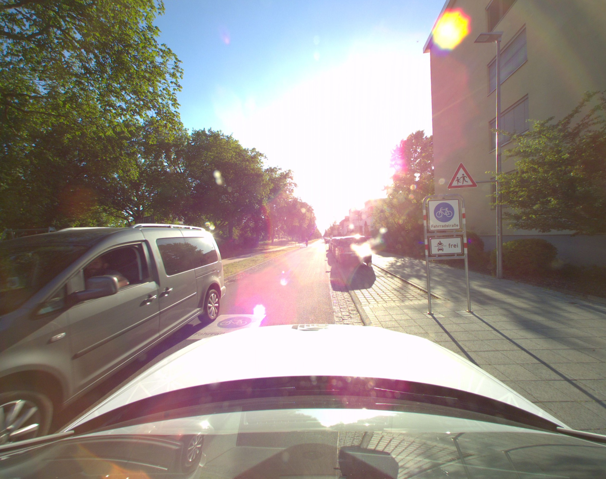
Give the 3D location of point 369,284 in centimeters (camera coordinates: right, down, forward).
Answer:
(206, 151, 750)

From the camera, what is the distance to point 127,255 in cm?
263

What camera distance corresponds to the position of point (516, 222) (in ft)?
21.3

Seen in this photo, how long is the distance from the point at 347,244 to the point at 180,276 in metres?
8.93

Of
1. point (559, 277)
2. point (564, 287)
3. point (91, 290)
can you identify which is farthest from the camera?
point (559, 277)

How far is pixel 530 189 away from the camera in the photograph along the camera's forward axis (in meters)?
5.86

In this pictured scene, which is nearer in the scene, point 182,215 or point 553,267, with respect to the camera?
point 553,267

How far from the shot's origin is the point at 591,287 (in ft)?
16.2

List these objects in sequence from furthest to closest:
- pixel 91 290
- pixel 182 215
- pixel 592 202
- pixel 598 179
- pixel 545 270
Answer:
pixel 182 215, pixel 545 270, pixel 598 179, pixel 592 202, pixel 91 290

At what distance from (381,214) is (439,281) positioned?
48.3 ft

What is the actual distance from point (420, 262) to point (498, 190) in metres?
5.30

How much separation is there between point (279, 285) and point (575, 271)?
8.49 meters

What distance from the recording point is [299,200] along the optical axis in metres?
42.7

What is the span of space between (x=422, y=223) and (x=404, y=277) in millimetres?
4188

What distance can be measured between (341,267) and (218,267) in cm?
813

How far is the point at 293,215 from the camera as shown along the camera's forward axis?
4196cm

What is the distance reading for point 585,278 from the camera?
5.75 m

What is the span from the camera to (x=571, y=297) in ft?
15.2

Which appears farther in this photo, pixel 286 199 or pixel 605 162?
pixel 286 199

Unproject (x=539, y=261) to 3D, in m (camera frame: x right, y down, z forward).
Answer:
(6.45, 0.64, 6.29)

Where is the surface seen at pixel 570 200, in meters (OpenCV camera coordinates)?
(5.77, -0.82, 4.97)

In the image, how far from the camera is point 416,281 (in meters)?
7.18

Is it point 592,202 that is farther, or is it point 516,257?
point 516,257
